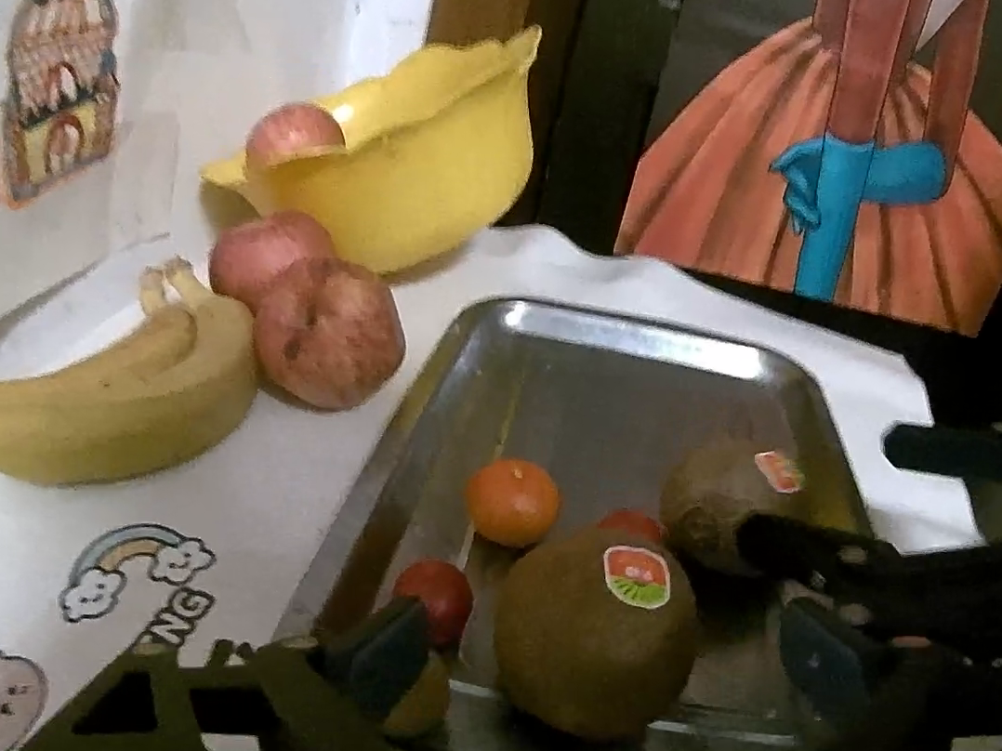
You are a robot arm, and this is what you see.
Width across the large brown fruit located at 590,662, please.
About 5.4cm
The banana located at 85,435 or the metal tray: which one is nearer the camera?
The banana
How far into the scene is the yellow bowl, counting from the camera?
About 31.7cm
